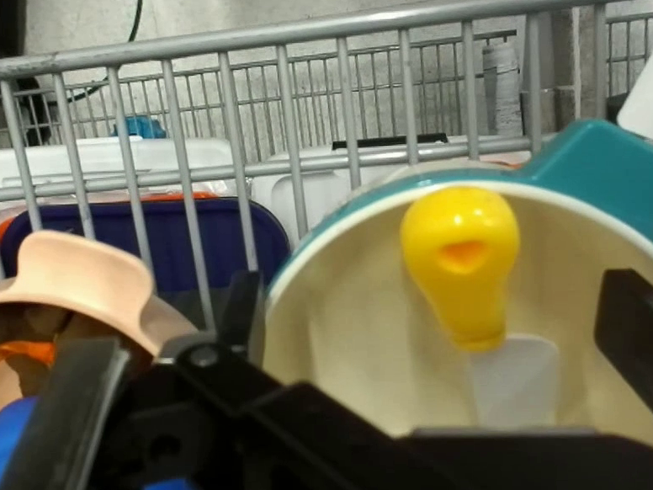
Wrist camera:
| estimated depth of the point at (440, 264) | 6.0 inches. |
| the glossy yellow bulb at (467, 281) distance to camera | 6.0 inches. |
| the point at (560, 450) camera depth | 3.7 inches. |
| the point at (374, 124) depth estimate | 32.6 inches. |
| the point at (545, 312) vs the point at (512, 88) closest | The point at (545, 312). |
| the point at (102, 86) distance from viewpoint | 31.8 inches. |
